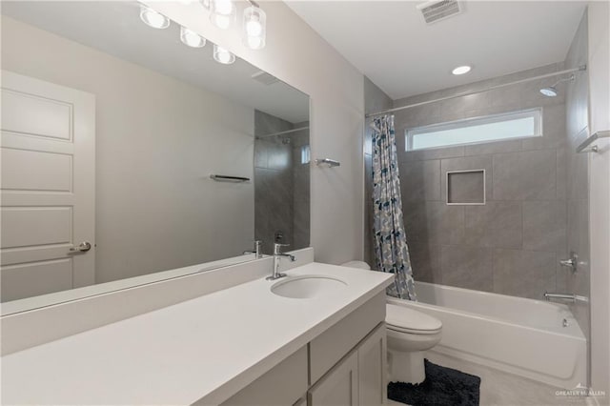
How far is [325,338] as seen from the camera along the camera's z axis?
869 mm

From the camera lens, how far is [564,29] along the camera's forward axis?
5.93 feet

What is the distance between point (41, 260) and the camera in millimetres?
741

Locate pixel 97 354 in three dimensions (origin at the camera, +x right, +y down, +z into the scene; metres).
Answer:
(-0.50, 0.37, 0.64)

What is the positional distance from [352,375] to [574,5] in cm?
241

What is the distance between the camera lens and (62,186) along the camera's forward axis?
0.78m

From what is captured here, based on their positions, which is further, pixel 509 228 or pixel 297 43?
pixel 509 228

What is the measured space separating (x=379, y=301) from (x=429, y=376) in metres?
1.00

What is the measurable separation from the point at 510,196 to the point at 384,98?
1.56 metres

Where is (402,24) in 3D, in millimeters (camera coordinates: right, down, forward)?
(657, -1203, 1771)

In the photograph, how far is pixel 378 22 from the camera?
69.3 inches

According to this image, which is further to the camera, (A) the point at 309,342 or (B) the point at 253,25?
(B) the point at 253,25

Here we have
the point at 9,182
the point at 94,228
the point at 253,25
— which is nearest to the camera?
the point at 9,182

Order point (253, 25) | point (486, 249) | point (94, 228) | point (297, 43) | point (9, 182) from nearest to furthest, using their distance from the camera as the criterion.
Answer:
point (9, 182)
point (94, 228)
point (253, 25)
point (297, 43)
point (486, 249)

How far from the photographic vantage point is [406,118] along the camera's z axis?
2939mm

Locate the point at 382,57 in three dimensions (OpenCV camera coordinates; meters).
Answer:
(0.64, -1.21, 2.18)

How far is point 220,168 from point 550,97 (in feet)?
9.06

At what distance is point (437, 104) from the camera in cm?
275

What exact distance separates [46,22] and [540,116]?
10.5 ft

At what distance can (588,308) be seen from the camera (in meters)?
1.57

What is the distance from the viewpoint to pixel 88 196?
84 centimetres

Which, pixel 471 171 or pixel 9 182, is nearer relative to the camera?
pixel 9 182

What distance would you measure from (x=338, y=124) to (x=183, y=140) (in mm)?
1319
